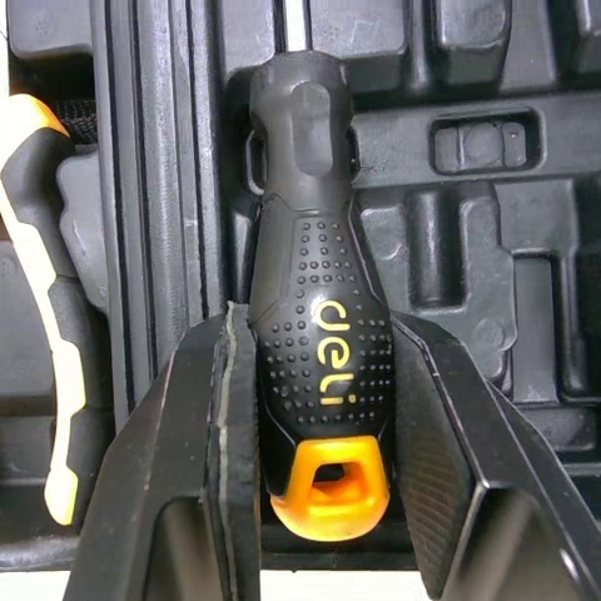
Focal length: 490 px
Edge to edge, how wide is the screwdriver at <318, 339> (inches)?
0.9 inches.
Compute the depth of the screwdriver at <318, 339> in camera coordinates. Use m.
0.078 meters.
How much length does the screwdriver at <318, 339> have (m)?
0.085 meters.
